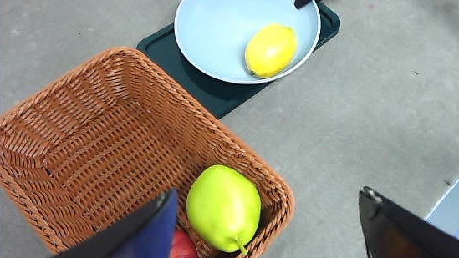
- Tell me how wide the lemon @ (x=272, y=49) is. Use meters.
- around 0.077 m
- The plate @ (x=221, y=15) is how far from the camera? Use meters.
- around 0.565 m
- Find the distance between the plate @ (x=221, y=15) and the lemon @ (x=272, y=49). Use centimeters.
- around 13.6 cm
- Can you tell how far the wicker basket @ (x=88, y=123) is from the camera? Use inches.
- around 18.2 in
